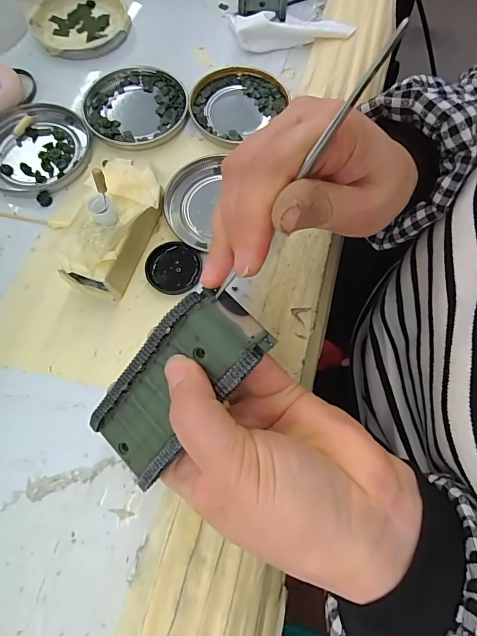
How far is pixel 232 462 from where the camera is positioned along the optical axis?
5.89 inches

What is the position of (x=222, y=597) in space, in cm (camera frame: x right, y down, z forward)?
(-0.6, 13.5, 21.1)

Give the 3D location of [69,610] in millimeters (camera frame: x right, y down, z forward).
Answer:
(-81, 140, 218)

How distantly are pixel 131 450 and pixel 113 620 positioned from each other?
0.276 feet

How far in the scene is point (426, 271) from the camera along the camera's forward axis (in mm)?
233

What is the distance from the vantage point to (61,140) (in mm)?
292

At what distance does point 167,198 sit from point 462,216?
0.621 feet

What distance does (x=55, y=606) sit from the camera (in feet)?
0.717

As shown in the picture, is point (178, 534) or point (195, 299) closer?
point (195, 299)

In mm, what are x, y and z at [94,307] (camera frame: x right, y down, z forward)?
(-91, -9, 257)

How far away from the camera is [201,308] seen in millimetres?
178

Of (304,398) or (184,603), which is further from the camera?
(184,603)

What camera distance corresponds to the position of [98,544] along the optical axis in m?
0.224

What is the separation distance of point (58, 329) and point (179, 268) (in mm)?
82

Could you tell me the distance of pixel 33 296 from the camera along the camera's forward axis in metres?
0.262

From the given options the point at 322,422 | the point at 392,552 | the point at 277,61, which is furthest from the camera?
the point at 277,61

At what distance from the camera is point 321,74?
0.298m

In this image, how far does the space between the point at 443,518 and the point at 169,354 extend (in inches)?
5.55

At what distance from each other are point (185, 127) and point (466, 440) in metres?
0.276

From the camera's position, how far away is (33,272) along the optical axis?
0.266 m

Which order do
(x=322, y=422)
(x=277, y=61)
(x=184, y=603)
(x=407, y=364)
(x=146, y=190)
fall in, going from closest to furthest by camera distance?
(x=322, y=422), (x=184, y=603), (x=146, y=190), (x=407, y=364), (x=277, y=61)

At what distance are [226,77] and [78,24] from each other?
0.148 metres

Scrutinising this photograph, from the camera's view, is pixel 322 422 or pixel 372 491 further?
pixel 322 422
